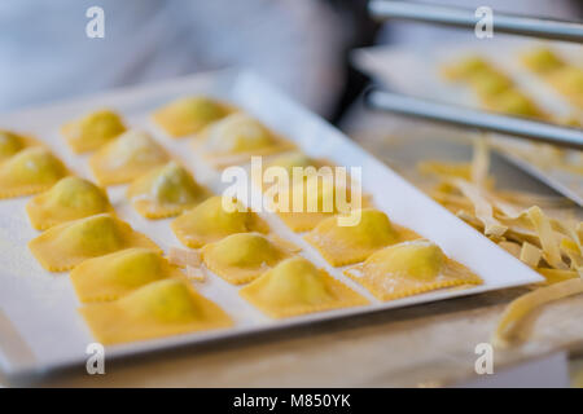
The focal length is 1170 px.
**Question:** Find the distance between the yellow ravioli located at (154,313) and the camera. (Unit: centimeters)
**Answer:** Close to 50 centimeters.

